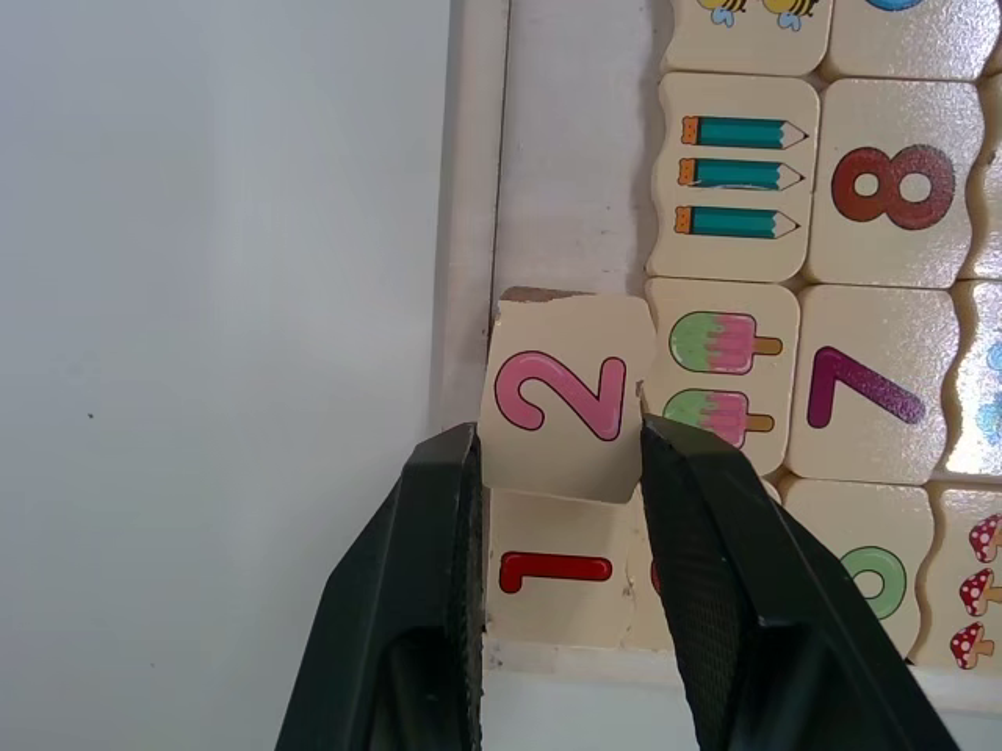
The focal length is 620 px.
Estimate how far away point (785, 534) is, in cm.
6.7
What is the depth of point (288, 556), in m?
0.120
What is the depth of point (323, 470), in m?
0.118
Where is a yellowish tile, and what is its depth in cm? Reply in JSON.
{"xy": [899, 147], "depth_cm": 10.6}
